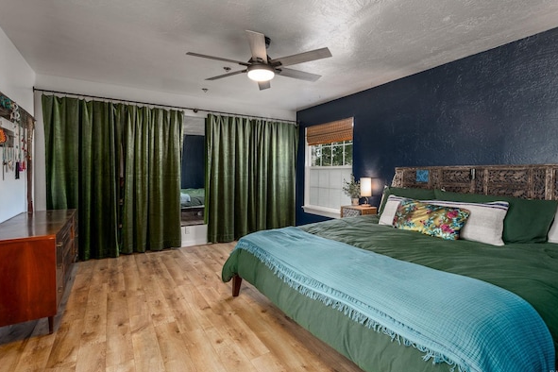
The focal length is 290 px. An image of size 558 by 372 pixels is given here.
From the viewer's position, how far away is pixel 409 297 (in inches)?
53.7

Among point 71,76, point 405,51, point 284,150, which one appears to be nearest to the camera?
point 405,51

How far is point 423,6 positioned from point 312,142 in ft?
10.5

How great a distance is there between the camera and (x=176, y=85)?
163 inches

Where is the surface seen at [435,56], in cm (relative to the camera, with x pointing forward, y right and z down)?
(307, 165, -137)

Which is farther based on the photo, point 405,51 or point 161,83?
point 161,83

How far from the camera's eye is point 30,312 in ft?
6.66

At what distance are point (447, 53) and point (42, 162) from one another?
4.97 meters

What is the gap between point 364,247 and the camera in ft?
7.26

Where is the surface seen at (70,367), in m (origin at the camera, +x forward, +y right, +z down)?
(1.79, -1.28, 1.12)

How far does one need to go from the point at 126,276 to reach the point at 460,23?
4.16 m

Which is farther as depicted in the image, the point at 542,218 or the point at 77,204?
the point at 77,204

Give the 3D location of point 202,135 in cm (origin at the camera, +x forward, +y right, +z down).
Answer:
(491, -129, -85)

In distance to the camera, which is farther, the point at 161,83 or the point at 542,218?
the point at 161,83

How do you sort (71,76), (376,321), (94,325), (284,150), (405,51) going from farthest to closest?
1. (284,150)
2. (71,76)
3. (405,51)
4. (94,325)
5. (376,321)

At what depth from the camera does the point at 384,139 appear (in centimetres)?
402

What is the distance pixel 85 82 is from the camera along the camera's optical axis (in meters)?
3.98

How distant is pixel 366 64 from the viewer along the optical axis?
10.9 ft

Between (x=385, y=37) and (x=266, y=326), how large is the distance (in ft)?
8.91

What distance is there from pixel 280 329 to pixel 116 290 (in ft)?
5.94

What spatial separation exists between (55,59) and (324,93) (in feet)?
11.2

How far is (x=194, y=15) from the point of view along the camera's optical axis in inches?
90.7

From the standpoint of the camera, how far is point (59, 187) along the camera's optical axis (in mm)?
3757
